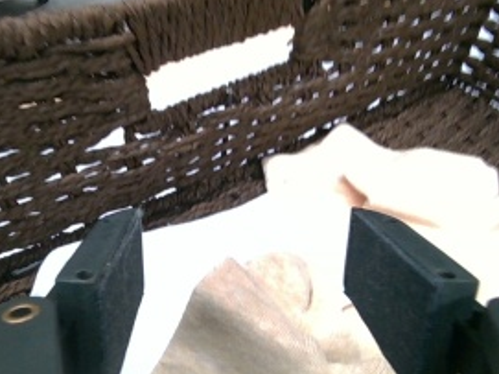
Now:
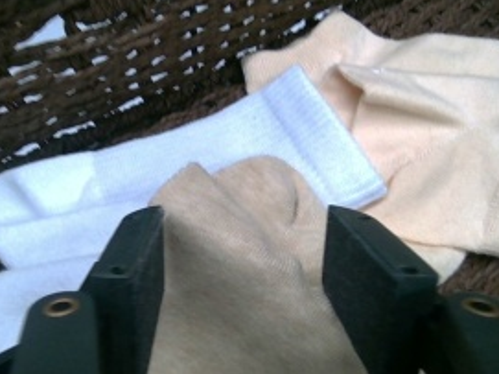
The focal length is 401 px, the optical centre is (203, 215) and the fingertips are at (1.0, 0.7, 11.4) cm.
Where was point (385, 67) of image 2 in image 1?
[384, 174]
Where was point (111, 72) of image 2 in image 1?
[156, 170]
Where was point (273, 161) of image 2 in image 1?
[292, 256]
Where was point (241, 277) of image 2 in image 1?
[270, 355]
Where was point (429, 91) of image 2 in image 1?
[421, 199]
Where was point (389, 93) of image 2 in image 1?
[386, 197]
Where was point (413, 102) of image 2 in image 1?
[407, 208]
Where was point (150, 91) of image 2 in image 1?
[183, 183]
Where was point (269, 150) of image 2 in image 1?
[289, 246]
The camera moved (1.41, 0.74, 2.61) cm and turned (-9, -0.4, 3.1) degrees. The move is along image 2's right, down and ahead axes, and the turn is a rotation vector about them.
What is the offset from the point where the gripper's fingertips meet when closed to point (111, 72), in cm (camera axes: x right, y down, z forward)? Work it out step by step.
In image 1: (156, 170)
Lens distortion: small
With the camera's turn undone = (156, 170) rotated by (9, 0.4, -3.1) degrees = (153, 107)
Disparity in x = 153 − 111 = 42 px
Pixels from centre = 153 − 203 = -50 px
Depth = (focal length × move right − pixels from centre × move ahead) / disparity = (401 × 1.41 − (-50) × 2.61) / 42 = (565.41 − (-130.5)) / 42 = 695.91 / 42 = 16.6 cm
Right of the camera = (x − centre x) × depth / focal length = (111 − 203) × 16.6 / 401 = -3.8 cm
Down from the camera = (y − centre y) × depth / focal length = (72 − 215) × 16.6 / 401 = -5.9 cm
Offset = (right, down, depth) − fingertips = (-3.8, -5.9, 16.6) − (1.0, 0.7, 11.4) = (-4.8, -6.6, 5.2) cm
Between the fingers? no
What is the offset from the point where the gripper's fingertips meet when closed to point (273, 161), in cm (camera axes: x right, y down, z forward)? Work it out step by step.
In image 1: (292, 256)
Lens distortion: small
With the camera's turn undone = (292, 256) rotated by (9, 0.4, -3.1) degrees = (295, 188)
Disparity in y = 188 − 161 = 27 px
Pixels from centre = 188 − 215 = -27 px
Depth = (focal length × move down − pixels from centre × move ahead) / disparity = (401 × 0.74 − (-27) × 2.61) / 27 = (296.74 − (-70.47)) / 27 = 367.21 / 27 = 13.6 cm
Right of the camera = (x − centre x) × depth / focal length = (273 − 203) × 13.6 / 401 = 2.4 cm
Down from the camera = (y − centre y) × depth / focal length = (161 − 215) × 13.6 / 401 = -1.8 cm
Offset = (right, down, depth) − fingertips = (2.4, -1.8, 13.6) − (1.0, 0.7, 11.4) = (1.4, -2.5, 2.2) cm
Between the fingers? no
